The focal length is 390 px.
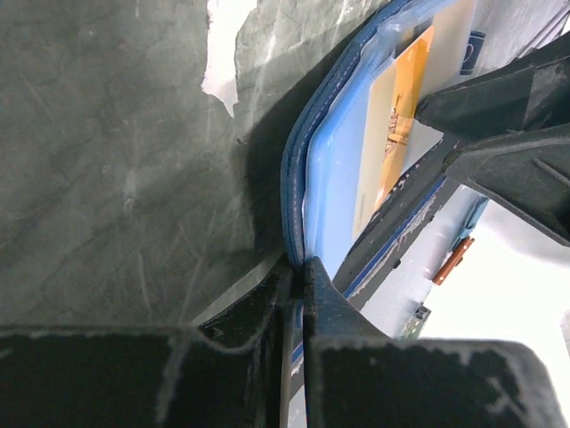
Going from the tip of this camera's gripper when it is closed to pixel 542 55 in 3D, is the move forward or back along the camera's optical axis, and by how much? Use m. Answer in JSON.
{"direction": "forward", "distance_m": 0.021}

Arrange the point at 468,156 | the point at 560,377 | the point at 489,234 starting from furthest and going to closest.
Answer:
the point at 489,234 → the point at 560,377 → the point at 468,156

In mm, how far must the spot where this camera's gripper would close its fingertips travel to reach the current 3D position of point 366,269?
135

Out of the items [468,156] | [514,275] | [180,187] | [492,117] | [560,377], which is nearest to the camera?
[180,187]

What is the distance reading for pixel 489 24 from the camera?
244 mm

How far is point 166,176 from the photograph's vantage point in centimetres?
9.6

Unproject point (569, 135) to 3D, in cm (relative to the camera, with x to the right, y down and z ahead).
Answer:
(11.1, -3.1, 14.0)

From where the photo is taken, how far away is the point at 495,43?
0.924 feet

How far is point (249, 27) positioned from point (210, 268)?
0.242 ft

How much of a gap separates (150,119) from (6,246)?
0.036 m

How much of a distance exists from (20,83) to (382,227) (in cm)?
23.1

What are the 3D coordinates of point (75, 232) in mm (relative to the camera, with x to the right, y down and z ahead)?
(-44, 4, 84)

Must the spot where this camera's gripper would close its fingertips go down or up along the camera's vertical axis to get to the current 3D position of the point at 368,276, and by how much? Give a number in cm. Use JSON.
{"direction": "down", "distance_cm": 2.9}

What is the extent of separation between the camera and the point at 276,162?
0.424 feet

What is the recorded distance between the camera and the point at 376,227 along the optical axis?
25.4cm

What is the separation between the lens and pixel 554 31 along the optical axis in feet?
1.646

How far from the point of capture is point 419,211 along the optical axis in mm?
318

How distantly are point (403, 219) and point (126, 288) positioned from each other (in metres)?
0.237

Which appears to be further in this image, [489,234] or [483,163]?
[489,234]

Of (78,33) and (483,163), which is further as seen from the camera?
(483,163)

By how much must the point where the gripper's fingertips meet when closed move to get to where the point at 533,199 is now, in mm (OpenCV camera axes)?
(107, -25, 17)

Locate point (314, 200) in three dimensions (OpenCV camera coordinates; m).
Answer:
(0.010, -0.004, 0.120)

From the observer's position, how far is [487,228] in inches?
40.20

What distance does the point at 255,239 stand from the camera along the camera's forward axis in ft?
0.465

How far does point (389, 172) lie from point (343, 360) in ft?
0.532

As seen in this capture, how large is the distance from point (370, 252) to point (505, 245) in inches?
35.64
